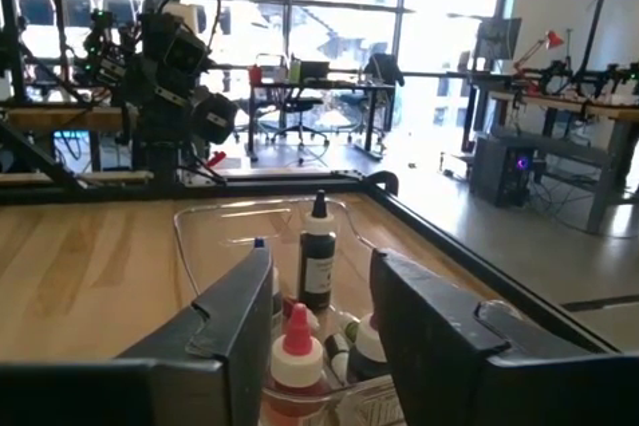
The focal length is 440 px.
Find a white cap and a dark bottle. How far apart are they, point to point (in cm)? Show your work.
White cap: at (367, 342), depth ~ 24.5 cm
Dark bottle: at (316, 237), depth ~ 41.2 cm
Offset in the image plane ~ 4.7 cm
Depth offset = 41.2 - 24.5 = 16.7 cm
Distance = sqrt(offset in the image plane**2 + depth offset**2) = sqrt(4.7**2 + 16.7**2) = 17.3 cm
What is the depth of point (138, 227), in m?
0.615
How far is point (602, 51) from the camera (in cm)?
369.7
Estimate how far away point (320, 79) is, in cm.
402.8
